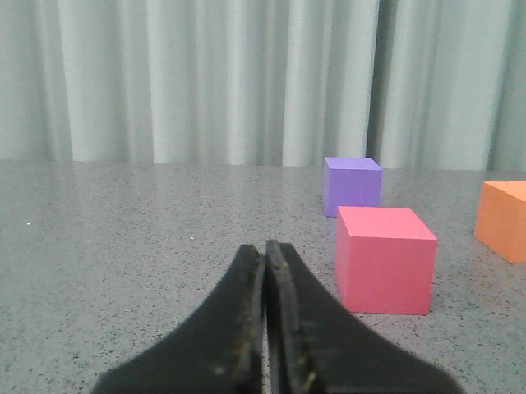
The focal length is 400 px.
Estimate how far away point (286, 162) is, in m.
0.720
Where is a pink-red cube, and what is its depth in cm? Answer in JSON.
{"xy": [386, 246], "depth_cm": 28.0}
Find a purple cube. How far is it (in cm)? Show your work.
Position in the image: (353, 178)
Edge pixels: (324, 187), (380, 187)
Size in pixels = 380 - 324 = 56 px
Real size: about 6.4 cm
Distance = focal length * real size / size in pixels = 400 * 6.4 / 56 = 45.7 cm
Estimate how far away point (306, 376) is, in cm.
6.2
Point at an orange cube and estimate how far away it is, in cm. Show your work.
Position in the image: (501, 217)
Edge pixels: (500, 181), (500, 254)
Size in pixels = 254 - 181 = 73 px
Real size: about 7.2 cm
Distance = focal length * real size / size in pixels = 400 * 7.2 / 73 = 39.5 cm
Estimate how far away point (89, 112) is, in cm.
70.8
